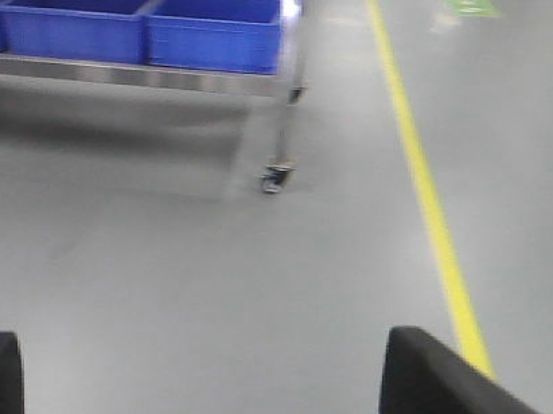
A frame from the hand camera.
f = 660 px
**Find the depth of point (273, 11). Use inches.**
87.5

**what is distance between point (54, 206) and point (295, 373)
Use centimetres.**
98.4

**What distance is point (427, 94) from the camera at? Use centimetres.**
302.6

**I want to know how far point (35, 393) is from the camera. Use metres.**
1.389

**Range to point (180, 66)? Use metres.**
2.095

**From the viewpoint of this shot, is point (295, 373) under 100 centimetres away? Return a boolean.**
False

